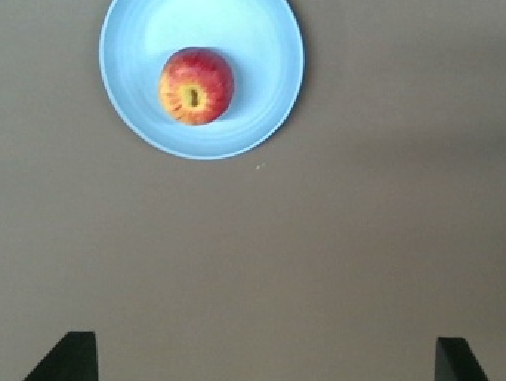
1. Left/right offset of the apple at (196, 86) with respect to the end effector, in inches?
3.5 in to the left or so.
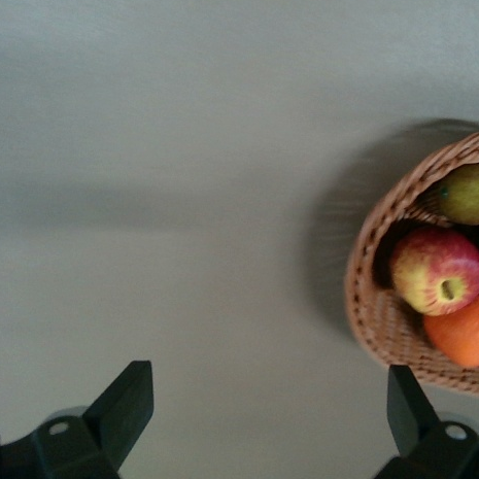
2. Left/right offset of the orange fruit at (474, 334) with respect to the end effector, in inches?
6.3 in to the right or so.
